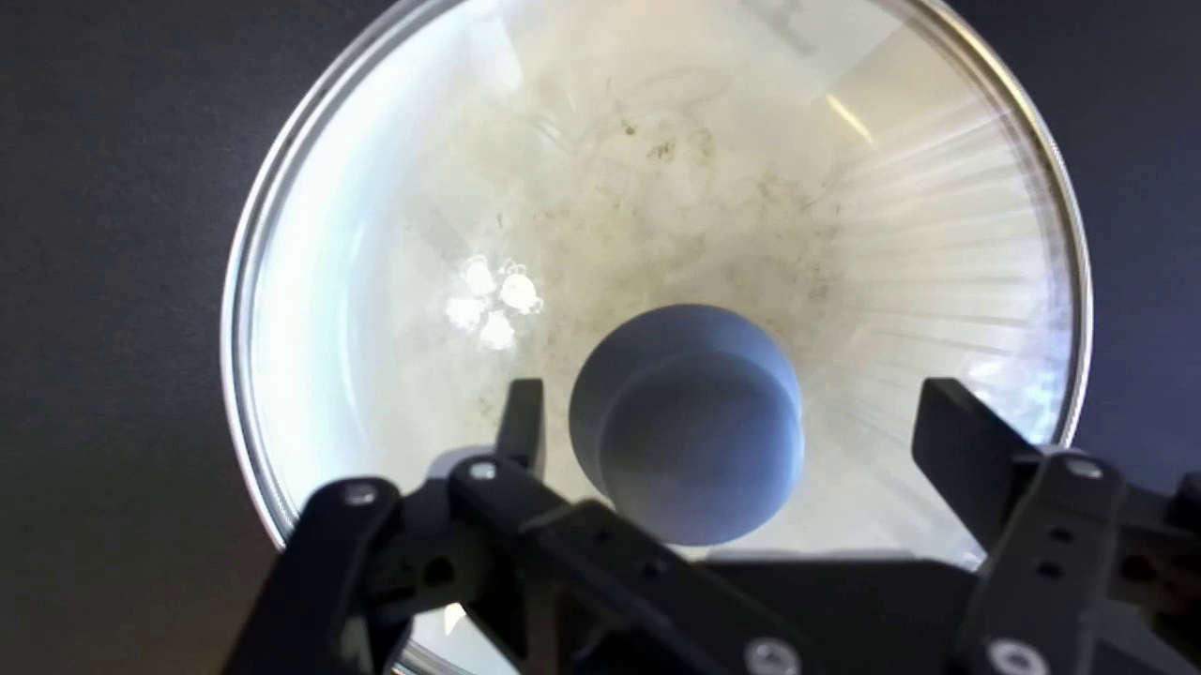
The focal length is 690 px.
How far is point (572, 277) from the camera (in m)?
0.281
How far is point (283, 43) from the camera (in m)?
0.255
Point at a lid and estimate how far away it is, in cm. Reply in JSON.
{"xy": [560, 165], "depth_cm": 26.8}
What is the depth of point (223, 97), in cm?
25.8
